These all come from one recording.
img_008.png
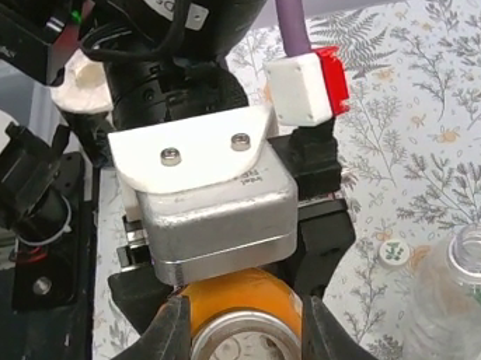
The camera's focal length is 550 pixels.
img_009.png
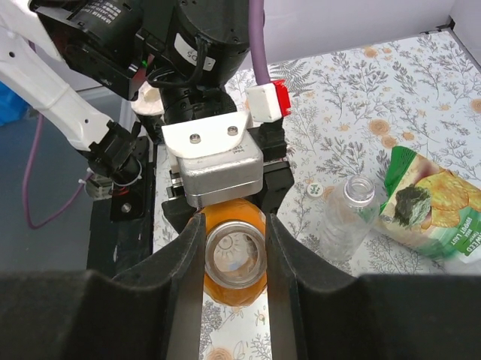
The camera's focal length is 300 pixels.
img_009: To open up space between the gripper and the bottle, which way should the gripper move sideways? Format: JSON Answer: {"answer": "left"}
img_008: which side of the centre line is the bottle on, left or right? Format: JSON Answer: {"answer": "right"}
